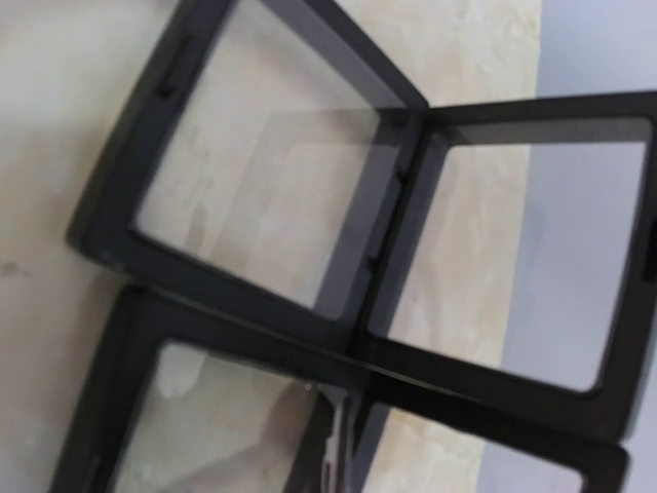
I need to know: is the surface at [16, 28] nearer the camera than the surface at [306, 215] is?
Yes
I need to know: is the surface at [122, 361] nearer the camera than the surface at [245, 184] is?
Yes
I need to know: is the surface at [301, 428] nearer the camera than the surface at [60, 202] is?
No
Is the surface at [150, 428] in excess of 7 centimeters from the lens?
Yes
Estimate how far the surface at [122, 361] lies from the surface at [245, 184] in the physical scene. Tell me briefly.
The distance from the surface at [245, 184] to the surface at [122, 361] is 4 centimeters.
If you stretched a string from the surface at [150, 428] straight to the surface at [16, 28], how long would it be? Tell me briefly.
From the surface at [150, 428] to the surface at [16, 28] it is 7 centimeters.
